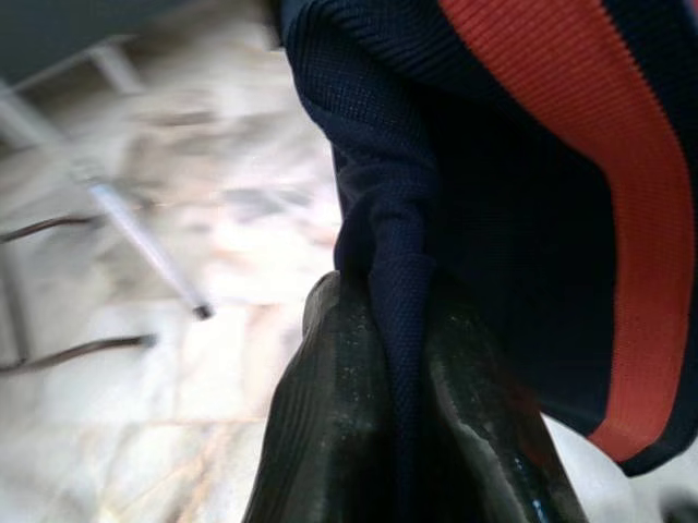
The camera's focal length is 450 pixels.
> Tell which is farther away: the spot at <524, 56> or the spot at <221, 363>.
the spot at <221, 363>
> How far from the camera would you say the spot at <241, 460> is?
79.2 centimetres
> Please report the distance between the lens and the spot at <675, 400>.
10.9 centimetres
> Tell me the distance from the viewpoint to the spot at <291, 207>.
109.3 centimetres
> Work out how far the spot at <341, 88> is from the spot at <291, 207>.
103.6 centimetres
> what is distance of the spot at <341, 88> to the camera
7.3 centimetres
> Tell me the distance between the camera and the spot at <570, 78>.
6.2 centimetres
